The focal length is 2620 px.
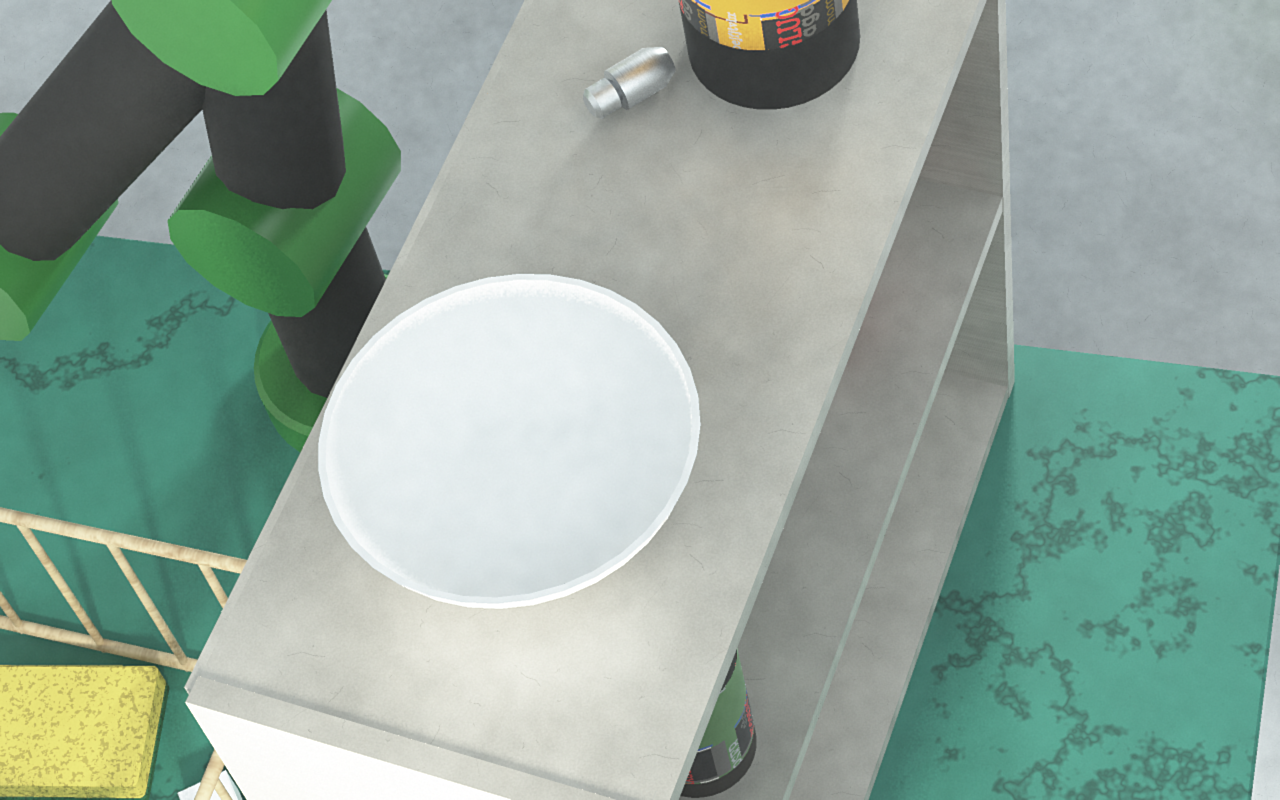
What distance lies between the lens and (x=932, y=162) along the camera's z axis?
1.306 m

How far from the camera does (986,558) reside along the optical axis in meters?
1.415

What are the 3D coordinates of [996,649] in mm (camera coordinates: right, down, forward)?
(188, 132, 1385)

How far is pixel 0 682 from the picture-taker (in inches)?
56.15

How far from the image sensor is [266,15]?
115.1 cm

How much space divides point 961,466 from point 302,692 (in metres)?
0.528

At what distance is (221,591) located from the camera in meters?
1.336

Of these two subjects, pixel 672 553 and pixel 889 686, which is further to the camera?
pixel 889 686

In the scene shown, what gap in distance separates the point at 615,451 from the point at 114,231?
5.465 feet

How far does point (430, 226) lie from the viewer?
1.123 metres

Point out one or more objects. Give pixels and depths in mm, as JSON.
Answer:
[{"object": "plug", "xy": [630, 81], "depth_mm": 1129}]

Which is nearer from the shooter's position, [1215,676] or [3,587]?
[1215,676]

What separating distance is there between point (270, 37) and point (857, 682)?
1.531 feet

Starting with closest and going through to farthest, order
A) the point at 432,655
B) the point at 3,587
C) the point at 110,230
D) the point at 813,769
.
1. the point at 432,655
2. the point at 813,769
3. the point at 3,587
4. the point at 110,230

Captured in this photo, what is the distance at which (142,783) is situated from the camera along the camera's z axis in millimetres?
1392

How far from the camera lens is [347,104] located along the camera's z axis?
4.451ft

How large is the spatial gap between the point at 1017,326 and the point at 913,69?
1.304 meters

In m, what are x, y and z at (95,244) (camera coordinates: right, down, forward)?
(-0.335, -0.096, 1.613)
